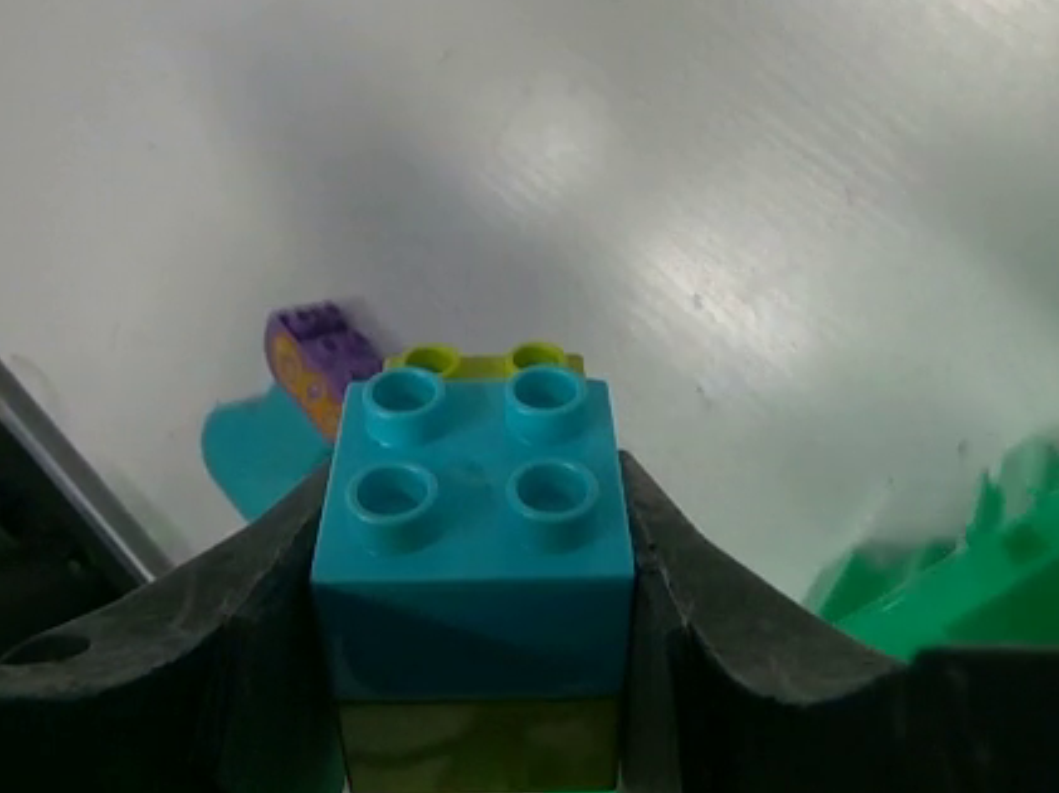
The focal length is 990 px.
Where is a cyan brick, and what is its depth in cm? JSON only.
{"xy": [469, 529], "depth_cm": 10.2}
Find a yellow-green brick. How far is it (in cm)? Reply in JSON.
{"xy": [479, 743], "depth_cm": 11.0}
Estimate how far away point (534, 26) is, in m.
0.321
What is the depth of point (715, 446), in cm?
31.5
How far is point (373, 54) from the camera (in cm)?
35.5
